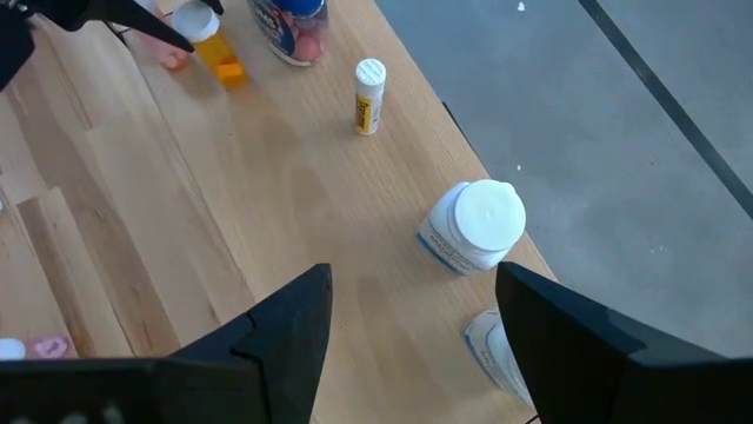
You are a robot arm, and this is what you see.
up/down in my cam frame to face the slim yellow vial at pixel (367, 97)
up
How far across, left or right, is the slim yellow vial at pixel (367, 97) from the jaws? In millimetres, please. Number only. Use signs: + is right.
-21
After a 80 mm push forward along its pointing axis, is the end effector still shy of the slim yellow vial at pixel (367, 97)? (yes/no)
yes
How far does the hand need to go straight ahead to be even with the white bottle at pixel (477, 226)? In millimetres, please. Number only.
86
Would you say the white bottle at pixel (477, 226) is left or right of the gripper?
right
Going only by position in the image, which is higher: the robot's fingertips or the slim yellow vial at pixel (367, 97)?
the slim yellow vial at pixel (367, 97)
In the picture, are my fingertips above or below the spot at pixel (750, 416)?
above
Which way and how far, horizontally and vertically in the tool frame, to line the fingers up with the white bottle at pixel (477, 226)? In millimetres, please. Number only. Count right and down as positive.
[37, 21]
